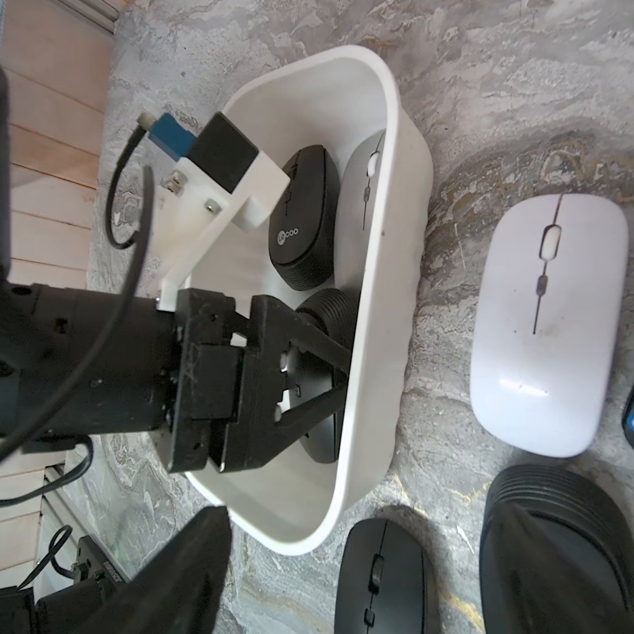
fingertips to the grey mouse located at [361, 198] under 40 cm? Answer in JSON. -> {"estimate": true}
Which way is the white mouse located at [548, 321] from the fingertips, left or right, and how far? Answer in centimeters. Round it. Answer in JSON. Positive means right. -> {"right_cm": 8}
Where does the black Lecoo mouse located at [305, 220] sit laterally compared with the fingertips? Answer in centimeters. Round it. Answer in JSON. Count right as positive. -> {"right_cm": -4}
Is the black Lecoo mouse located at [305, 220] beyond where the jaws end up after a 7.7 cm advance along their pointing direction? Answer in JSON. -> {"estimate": true}
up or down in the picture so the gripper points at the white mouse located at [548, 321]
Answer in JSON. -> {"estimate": "up"}
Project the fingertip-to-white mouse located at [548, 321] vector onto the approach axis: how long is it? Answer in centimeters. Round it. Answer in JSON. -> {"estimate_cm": 8}
